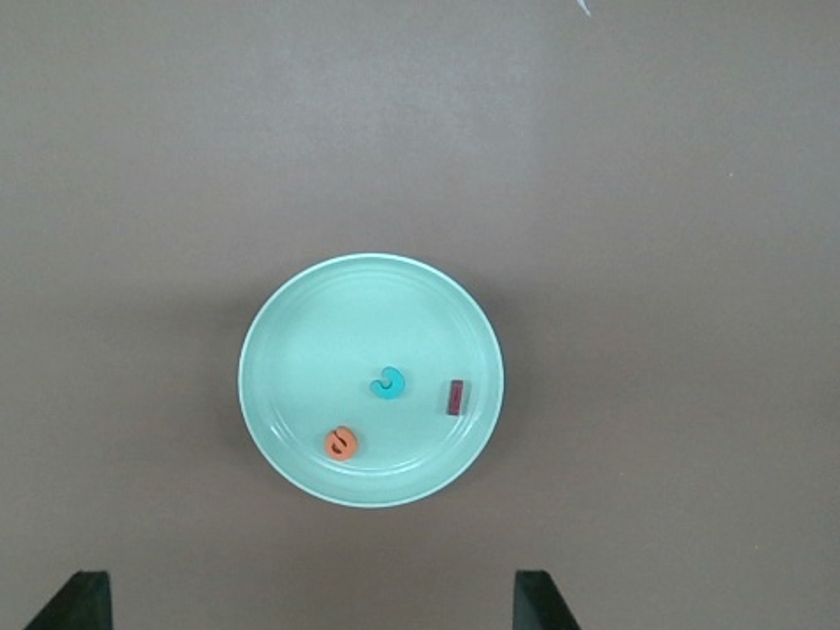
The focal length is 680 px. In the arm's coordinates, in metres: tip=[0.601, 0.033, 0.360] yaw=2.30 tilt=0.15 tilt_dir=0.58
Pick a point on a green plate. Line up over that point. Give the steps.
Green plate: pixel (349, 319)
Where the gripper would land: (354, 298)
Gap right in the picture ≈ -0.003 m
Gap up in the picture ≈ -0.016 m
Picture right, in the arm's axes = (cos(yaw), sin(yaw)) = (cos(2.30), sin(2.30)) = (-0.666, 0.746)
Picture up, in the arm's axes = (-sin(yaw), cos(yaw)) = (-0.746, -0.666)
Move = gap right * picture right + gap up * picture up = -0.003 * (-0.666, 0.746) + (-0.016) * (-0.746, -0.666) = (0.014, 0.008) m
Target = tip + move = (0.601, 0.033) + (0.014, 0.008) = (0.615, 0.041) m
Length of the move = sqrt(0.014^2 + 0.008^2) = 0.016 m
Lined up before moving (within 0.02 m)? 0.016 < 0.02, so yes
